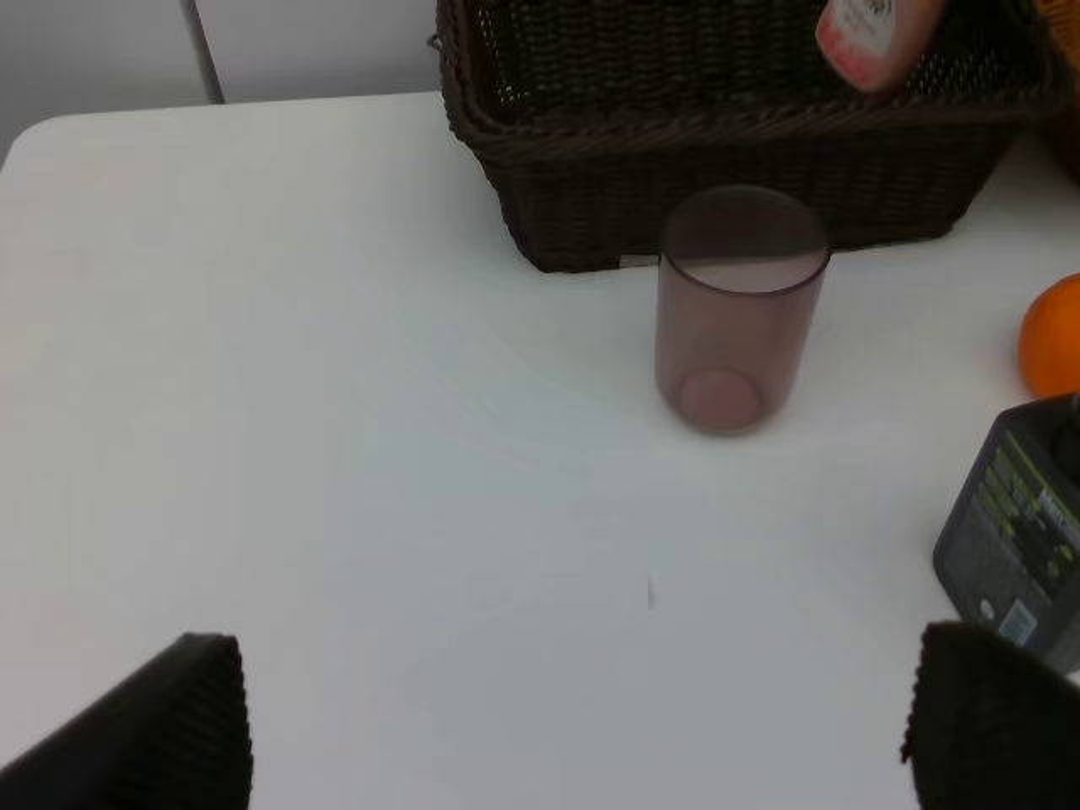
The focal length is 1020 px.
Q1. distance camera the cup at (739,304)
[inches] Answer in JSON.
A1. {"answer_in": 15.9}

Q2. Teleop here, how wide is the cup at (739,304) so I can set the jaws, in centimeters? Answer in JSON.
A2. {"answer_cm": 6.5}

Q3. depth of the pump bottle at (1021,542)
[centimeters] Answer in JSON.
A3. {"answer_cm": 36.2}

